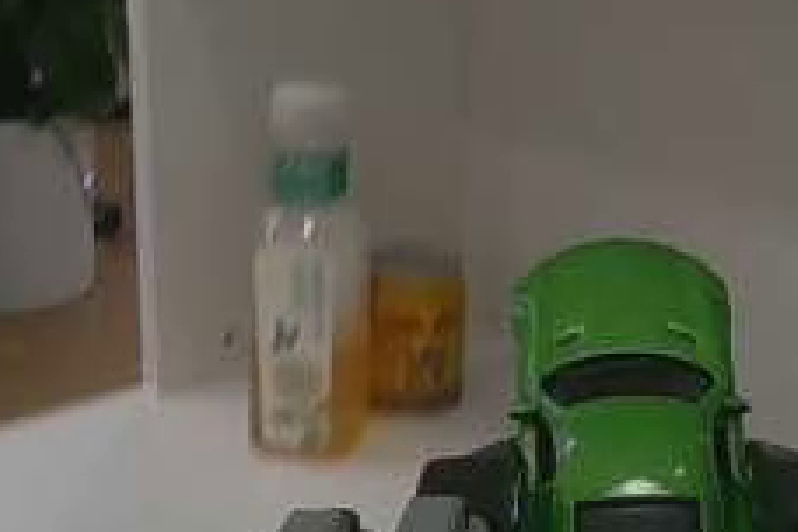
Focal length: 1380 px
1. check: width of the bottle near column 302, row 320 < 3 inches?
Yes
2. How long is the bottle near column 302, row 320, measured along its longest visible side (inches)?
8.1 inches
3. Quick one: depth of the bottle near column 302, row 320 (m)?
0.725 meters
